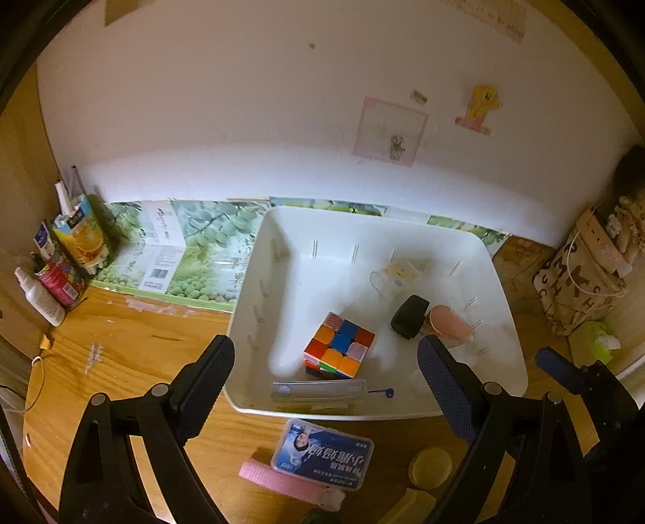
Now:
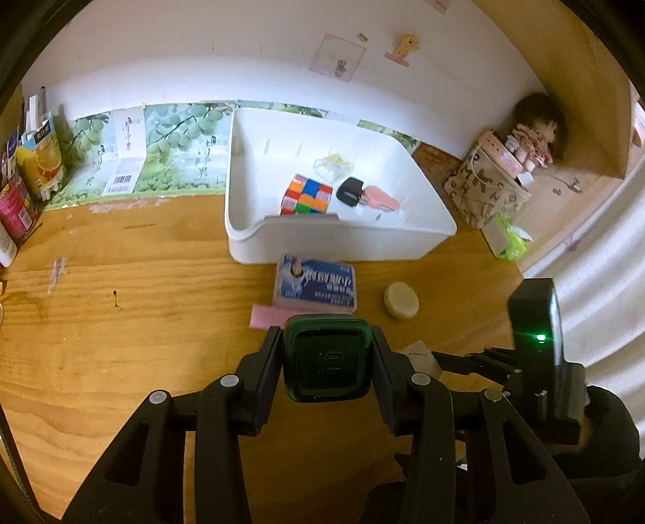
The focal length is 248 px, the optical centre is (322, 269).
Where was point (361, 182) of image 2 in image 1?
[426, 303]
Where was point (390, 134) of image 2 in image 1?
[470, 230]
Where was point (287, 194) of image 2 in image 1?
[310, 348]
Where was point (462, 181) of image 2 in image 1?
[554, 279]
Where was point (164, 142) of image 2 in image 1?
[201, 237]
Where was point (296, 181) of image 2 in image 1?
[328, 324]
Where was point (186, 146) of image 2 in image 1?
[224, 242]
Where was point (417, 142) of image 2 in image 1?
[505, 236]
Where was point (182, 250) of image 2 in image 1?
hidden
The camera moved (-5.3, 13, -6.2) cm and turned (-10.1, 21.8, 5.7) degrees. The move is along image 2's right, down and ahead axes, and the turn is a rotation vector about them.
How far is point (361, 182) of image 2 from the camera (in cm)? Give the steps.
Match in image 1: (426, 303)
Lens distortion: too large to triangulate
Depth ≈ 40.6 cm
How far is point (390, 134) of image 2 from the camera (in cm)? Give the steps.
Match in image 1: (470, 230)
Lens distortion: too large to triangulate
Depth ≈ 41.9 cm
